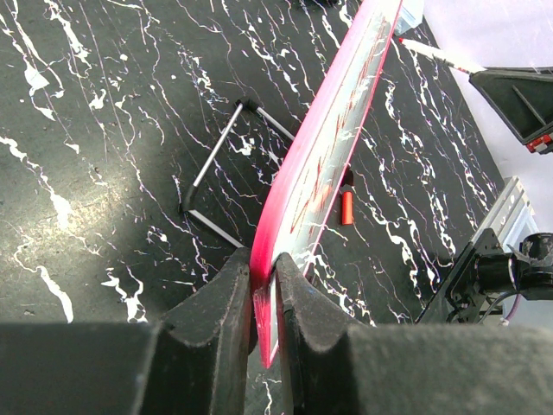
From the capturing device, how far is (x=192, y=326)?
74 mm

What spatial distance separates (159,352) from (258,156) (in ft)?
1.254

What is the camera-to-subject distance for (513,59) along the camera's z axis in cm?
68.2

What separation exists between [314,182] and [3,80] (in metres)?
0.271

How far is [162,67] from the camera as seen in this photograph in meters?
0.364

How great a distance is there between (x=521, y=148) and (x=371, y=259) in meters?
0.489

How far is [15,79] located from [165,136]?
0.407 ft

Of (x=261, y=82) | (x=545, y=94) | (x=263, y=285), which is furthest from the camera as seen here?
(x=261, y=82)

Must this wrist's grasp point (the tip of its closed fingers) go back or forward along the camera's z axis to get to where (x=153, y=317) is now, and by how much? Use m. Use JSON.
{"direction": "forward", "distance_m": 0.162}

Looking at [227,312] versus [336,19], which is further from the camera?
[336,19]

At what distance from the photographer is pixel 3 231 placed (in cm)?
26.2

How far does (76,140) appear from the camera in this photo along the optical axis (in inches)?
11.97

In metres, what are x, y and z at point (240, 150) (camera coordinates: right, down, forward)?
(-0.039, -0.061, 0.400)

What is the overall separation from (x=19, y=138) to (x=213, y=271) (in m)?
0.192

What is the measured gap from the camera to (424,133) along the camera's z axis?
0.623m

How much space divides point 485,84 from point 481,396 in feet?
1.331

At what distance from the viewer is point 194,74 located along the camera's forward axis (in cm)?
38.5

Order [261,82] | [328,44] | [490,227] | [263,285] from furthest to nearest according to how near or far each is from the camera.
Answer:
[490,227], [328,44], [261,82], [263,285]

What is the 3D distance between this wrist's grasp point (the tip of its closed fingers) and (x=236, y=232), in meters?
0.229

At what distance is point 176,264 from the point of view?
33.3cm

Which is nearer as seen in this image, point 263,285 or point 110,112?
point 263,285

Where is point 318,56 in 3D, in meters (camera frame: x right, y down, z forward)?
(0.056, -0.203, 0.507)

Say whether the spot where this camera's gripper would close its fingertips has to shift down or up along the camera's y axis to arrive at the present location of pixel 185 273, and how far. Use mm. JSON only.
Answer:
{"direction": "down", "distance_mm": 41}

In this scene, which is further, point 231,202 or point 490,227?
point 490,227

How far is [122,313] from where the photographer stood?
298 millimetres

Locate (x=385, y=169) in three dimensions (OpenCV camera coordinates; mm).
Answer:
(157, -55, 542)

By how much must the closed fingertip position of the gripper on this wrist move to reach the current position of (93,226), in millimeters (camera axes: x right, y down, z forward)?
(-143, -4, 150)
